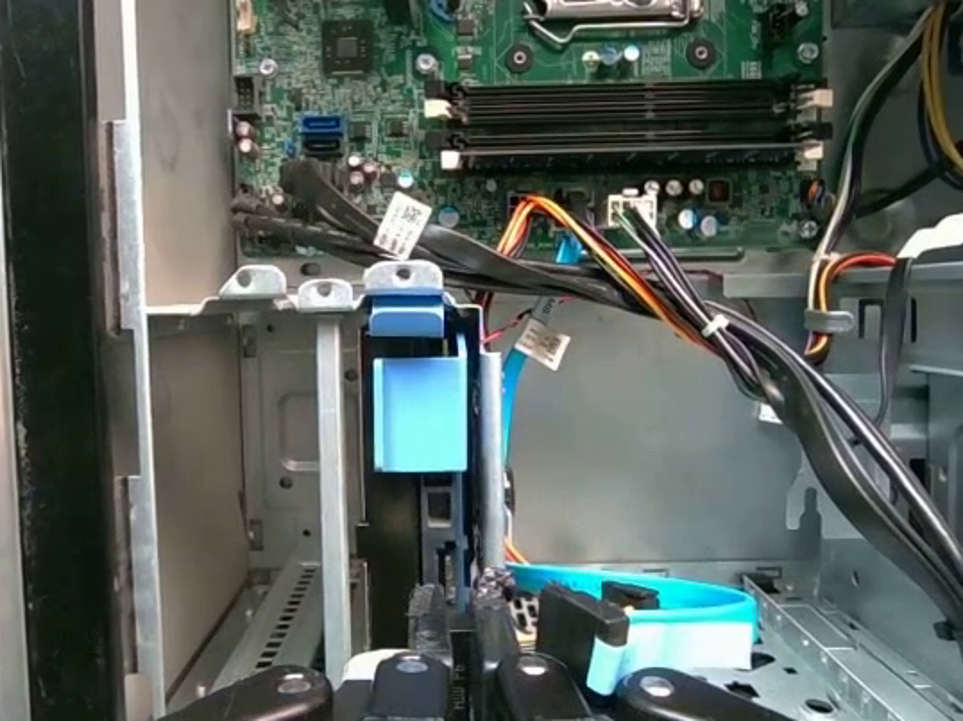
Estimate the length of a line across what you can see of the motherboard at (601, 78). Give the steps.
Actual size ≈ 23.8 cm
Edge pixels: (235, 78), (822, 78)
Size in the image = 822 - 235 = 587 px
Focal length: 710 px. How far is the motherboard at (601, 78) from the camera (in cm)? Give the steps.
Depth = focal length * actual size / size in the image = 710 * 23.8 / 587 = 28.8 cm
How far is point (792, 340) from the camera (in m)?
0.307
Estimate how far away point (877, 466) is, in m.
0.224
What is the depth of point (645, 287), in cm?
24.2
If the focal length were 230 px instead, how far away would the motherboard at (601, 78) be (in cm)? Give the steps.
Depth = focal length * actual size / size in the image = 230 * 23.8 / 587 = 9.3 cm
